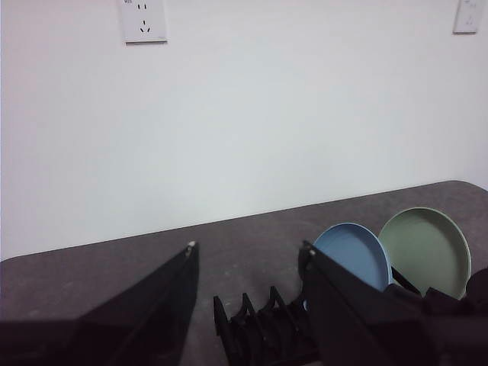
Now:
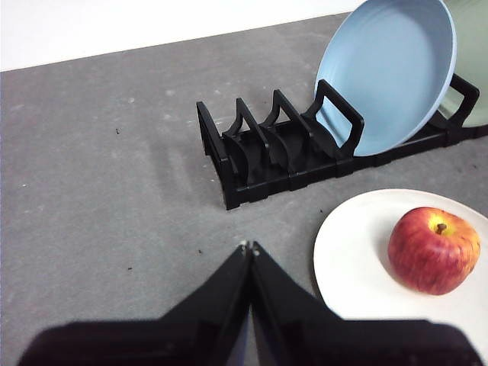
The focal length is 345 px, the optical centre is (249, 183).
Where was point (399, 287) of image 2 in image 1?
out of view
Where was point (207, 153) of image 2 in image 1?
[217, 334]
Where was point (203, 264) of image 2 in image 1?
out of view
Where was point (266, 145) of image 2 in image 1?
[264, 337]
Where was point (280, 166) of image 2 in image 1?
[275, 350]
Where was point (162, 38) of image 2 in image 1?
[185, 222]
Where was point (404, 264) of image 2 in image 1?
out of view
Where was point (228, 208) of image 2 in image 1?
out of view
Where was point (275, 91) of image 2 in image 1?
[271, 287]
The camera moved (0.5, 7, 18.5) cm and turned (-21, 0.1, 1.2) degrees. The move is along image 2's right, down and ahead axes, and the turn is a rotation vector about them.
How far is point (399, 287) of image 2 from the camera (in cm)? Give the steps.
In image 1: out of view, so can't triangulate
Estimated depth ≈ 32.2 cm
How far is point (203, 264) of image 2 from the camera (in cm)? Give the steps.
In image 1: out of view, so can't triangulate
Estimated depth ≈ 35.8 cm
